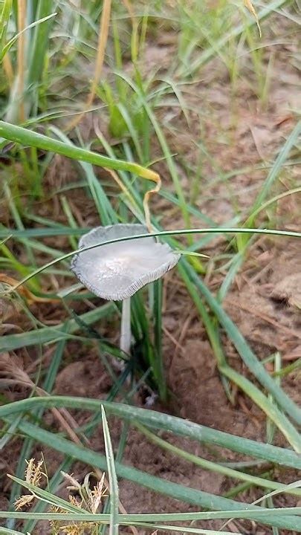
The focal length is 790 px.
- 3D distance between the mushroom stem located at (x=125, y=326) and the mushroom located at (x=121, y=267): 3 centimetres
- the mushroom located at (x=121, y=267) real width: 4 centimetres
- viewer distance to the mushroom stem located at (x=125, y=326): 29 centimetres
